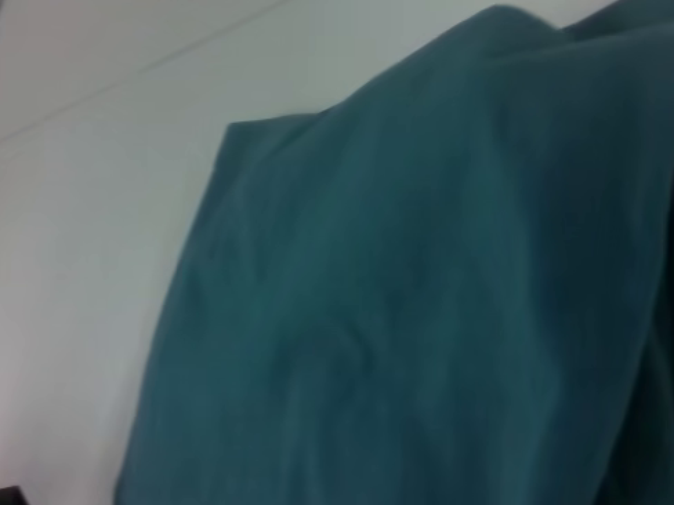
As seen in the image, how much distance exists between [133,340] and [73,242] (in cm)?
13.5

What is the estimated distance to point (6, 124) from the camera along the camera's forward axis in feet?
2.505

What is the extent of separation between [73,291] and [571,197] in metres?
0.386

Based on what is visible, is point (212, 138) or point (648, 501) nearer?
point (648, 501)

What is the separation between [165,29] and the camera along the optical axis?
0.598 meters

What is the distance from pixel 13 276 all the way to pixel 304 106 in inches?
11.90

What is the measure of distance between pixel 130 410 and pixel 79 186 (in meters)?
0.218

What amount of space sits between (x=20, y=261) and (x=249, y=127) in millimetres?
266

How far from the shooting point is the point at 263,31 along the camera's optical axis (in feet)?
1.627

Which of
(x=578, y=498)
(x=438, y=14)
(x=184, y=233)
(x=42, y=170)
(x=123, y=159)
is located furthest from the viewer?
(x=42, y=170)

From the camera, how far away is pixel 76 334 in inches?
20.24

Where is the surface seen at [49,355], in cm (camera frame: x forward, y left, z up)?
(52.9, 18.2, -6.5)

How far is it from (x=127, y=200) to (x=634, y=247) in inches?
14.71

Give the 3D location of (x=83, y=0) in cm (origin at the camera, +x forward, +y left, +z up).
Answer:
(74.5, 22.6, 22.6)

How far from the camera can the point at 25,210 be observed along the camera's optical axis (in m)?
0.650

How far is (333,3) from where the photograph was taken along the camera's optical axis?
453mm

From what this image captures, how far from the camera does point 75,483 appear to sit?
1.476 ft

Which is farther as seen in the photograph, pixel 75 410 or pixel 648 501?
pixel 75 410

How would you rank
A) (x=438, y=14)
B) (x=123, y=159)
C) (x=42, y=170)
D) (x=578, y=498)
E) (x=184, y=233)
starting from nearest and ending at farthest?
(x=578, y=498), (x=438, y=14), (x=184, y=233), (x=123, y=159), (x=42, y=170)

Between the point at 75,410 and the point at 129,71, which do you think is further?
the point at 129,71

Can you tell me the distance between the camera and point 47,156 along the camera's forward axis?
0.663 meters

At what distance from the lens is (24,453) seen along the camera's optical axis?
1.647 ft

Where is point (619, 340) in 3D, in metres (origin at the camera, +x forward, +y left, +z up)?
(0.223, -0.074, -0.023)
